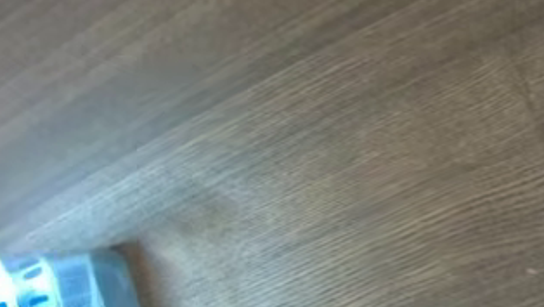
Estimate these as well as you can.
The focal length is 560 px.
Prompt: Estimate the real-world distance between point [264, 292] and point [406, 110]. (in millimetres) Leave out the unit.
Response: 136

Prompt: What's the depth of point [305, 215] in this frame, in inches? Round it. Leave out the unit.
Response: 13

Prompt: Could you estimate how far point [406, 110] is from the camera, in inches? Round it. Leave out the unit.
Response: 12

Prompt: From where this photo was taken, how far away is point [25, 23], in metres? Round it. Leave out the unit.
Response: 0.42

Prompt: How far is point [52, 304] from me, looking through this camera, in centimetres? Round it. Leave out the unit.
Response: 32

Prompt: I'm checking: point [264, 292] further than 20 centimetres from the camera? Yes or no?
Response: yes

